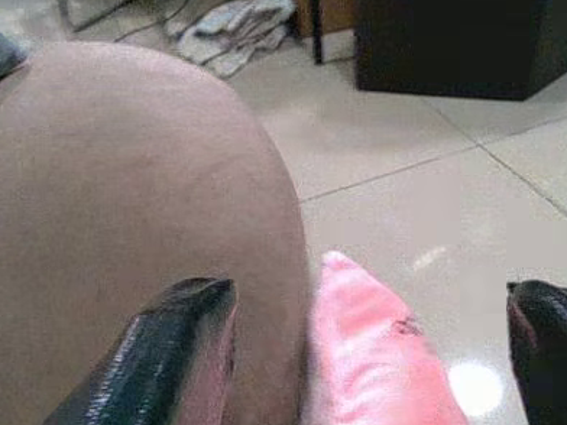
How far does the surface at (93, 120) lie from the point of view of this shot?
It's about 545 mm away.

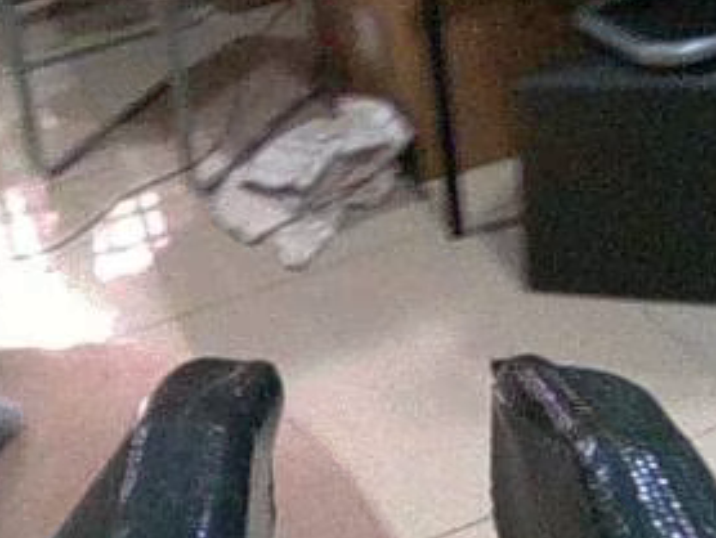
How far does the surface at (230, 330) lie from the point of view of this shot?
It's about 1393 mm away.

